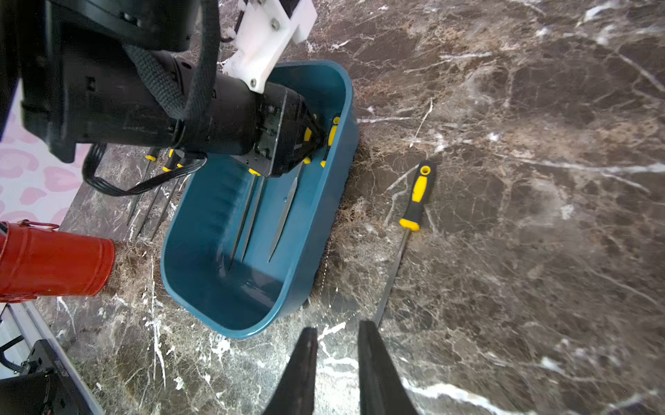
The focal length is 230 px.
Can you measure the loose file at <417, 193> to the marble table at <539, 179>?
0.093 m.

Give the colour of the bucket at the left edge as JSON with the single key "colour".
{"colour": "red"}

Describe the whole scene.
A black robot arm reaches over a blue tray on a dark brown marble-patterned surface. Slim hand tools with black and yellow handles lie in the tray and on the surface on both sides of it. A red bucket lies at the left edge, near a pink patterned area.

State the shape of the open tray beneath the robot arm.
Rectangular with rounded corners

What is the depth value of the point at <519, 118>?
0.204 m.

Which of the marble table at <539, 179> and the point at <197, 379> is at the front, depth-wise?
The marble table at <539, 179>.

